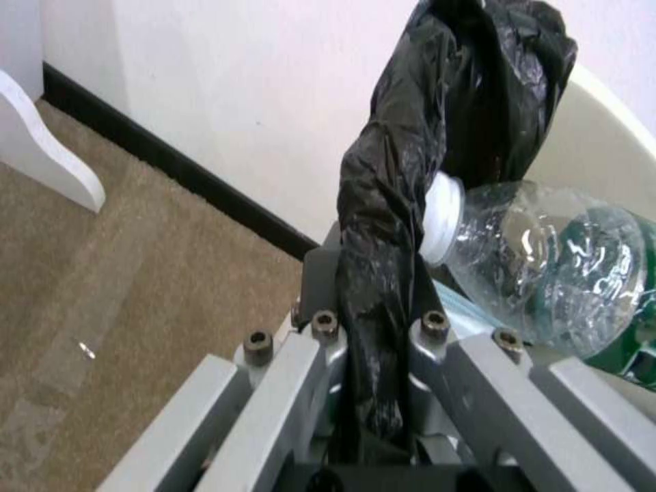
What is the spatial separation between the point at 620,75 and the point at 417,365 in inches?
20.88

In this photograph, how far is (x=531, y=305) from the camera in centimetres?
14.6

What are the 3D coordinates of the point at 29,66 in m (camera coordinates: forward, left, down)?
(0.467, 0.420, -0.188)

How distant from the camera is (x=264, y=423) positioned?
64 mm

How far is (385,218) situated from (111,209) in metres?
0.55

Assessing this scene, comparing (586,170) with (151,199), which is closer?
(586,170)

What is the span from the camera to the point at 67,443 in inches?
15.16

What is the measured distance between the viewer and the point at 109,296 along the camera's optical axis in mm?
468

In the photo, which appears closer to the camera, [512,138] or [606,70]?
[512,138]

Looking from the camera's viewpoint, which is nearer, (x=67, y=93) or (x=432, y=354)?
(x=432, y=354)

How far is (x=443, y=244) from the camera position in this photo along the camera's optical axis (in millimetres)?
156

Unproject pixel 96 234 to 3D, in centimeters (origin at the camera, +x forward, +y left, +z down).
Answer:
(49.1, 34.2, -1.1)

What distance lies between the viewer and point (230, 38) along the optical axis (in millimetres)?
459

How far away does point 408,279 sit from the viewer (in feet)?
0.33

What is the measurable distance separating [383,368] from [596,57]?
20.08 inches

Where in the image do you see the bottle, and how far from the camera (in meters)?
[540, 262], 0.145 meters

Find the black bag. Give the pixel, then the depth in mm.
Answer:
(378, 272), 97 mm

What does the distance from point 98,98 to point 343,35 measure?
397mm

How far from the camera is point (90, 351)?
430mm
